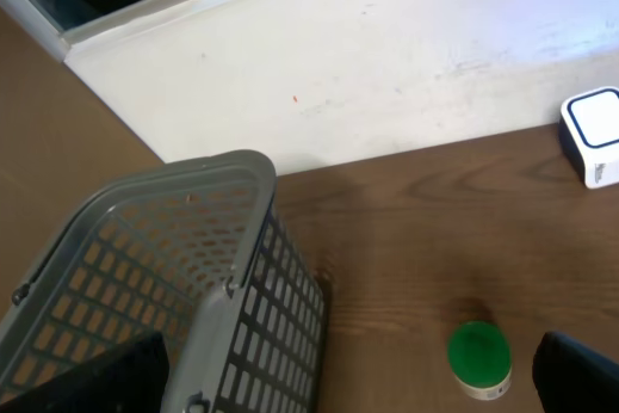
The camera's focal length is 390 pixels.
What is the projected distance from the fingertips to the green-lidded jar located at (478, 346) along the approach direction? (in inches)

9.5 in.

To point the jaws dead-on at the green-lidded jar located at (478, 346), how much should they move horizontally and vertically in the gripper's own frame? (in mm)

142 mm right, then 238 mm down.

